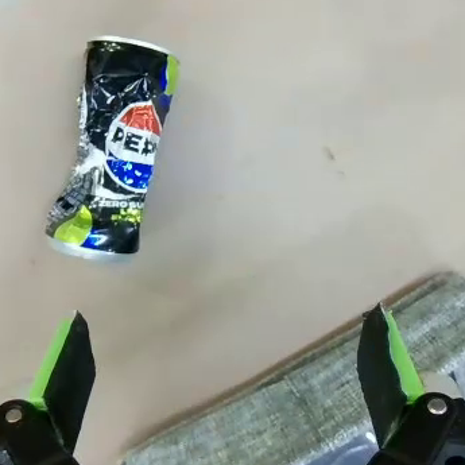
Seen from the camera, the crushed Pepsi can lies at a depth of 245 millimetres.
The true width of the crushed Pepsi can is 41 millimetres.
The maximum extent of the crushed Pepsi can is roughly 110 millimetres.
